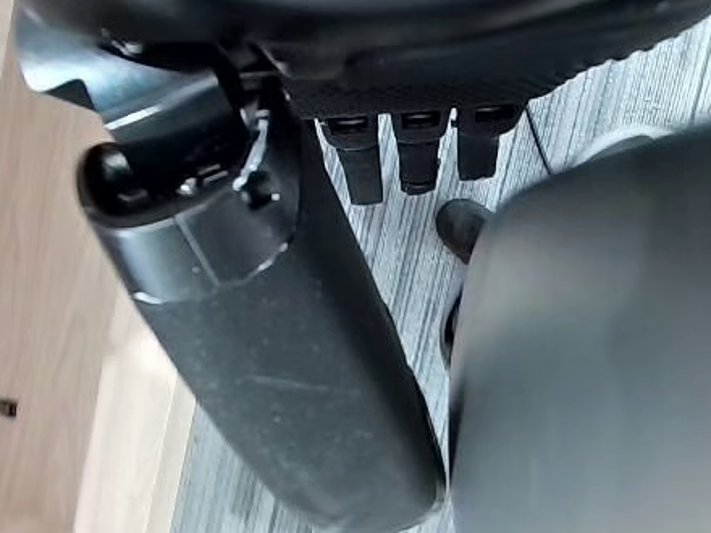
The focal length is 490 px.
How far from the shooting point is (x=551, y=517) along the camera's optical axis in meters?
0.080

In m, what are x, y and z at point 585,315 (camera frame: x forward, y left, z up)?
(0.083, -0.039, -0.008)

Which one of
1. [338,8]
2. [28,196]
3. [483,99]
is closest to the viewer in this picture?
[338,8]

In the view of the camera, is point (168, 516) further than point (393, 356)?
Yes

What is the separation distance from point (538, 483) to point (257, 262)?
6.0cm

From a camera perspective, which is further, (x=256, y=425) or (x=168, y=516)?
(x=168, y=516)

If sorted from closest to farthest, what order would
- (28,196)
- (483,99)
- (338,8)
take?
(338,8) → (483,99) → (28,196)

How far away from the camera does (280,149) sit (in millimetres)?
64

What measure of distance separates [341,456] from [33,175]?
598 mm

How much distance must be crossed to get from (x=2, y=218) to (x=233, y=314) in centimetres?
63.1

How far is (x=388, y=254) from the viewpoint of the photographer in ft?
1.806

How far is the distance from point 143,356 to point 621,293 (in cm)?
55.4

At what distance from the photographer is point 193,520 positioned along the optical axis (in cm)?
61.6

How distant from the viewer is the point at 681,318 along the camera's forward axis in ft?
0.217

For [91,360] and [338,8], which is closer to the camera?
[338,8]

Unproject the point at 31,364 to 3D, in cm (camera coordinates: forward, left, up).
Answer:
(58.1, 37.9, -11.4)

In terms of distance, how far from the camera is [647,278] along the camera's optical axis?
0.244 ft

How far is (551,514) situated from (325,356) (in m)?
0.045

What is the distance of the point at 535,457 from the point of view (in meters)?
0.084

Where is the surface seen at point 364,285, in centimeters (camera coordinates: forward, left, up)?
(8.2, -0.1, -0.3)

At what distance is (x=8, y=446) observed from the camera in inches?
23.68

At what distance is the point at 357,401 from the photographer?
0.082 m

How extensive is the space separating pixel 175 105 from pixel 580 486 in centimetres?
7.9
